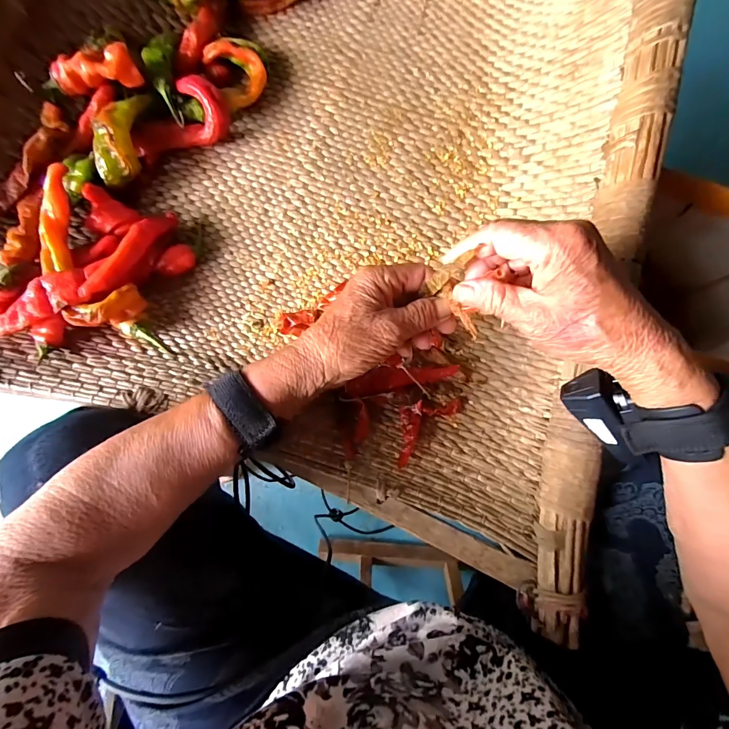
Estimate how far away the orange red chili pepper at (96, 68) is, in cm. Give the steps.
Edge pixels: (49, 75), (136, 63)
Actual size ≈ 7.8 cm
Apparent size = √((136 − 49)² + (75 − 63)²) = 88 px
Focal length ≈ 370 px
Depth = focal length × actual size ÷ apparent size = 370 × 7.8 ÷ 88 = 32.8 cm
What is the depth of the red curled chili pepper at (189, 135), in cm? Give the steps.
Edge pixels: (133, 136), (228, 106)
Actual size ≈ 9.9 cm
Apparent size = √((228 − 133)² + (136 − 106)²) = 100 px
Depth = focal length × actual size ÷ apparent size = 370 × 9.9 ÷ 100 = 36.6 cm
